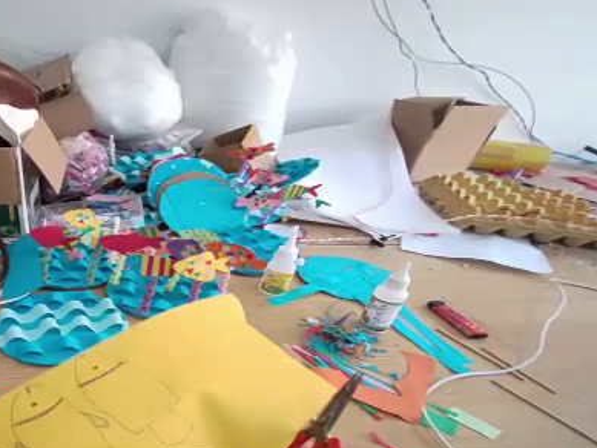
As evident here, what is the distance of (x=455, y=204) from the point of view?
3.433ft

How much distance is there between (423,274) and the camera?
78.8 cm

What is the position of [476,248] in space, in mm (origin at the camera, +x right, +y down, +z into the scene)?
(271, 59, 906)

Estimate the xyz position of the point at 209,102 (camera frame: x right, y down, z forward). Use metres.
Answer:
(-0.188, -0.330, 1.046)

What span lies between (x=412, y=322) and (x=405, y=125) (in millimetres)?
738

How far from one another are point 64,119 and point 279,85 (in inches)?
17.44

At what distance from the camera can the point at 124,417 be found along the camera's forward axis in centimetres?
19.4

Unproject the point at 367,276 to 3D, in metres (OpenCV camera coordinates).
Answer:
(0.090, 0.100, 0.726)

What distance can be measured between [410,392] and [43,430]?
38.8cm

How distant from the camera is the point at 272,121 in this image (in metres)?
1.11

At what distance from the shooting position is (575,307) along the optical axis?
29.88 inches

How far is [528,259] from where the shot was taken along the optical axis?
35.45 inches

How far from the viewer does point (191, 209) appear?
0.75 meters

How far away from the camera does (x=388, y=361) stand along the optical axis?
53.4 cm

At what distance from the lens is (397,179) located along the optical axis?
1.12 m
